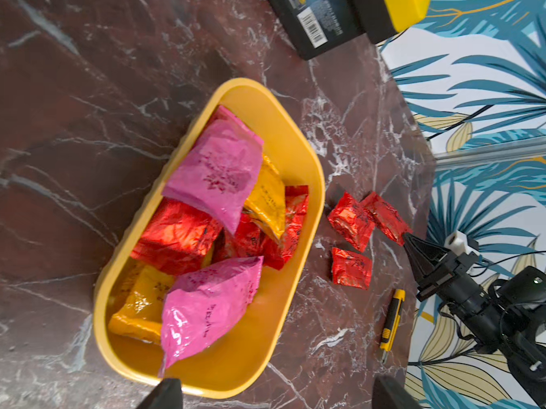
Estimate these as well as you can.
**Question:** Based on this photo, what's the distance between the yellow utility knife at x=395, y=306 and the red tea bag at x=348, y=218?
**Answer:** ~0.280 m

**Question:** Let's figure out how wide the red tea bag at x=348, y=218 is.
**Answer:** ~0.053 m

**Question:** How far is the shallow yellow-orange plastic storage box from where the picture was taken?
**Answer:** ~0.249 m

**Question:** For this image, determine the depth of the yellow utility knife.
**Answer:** ~0.599 m

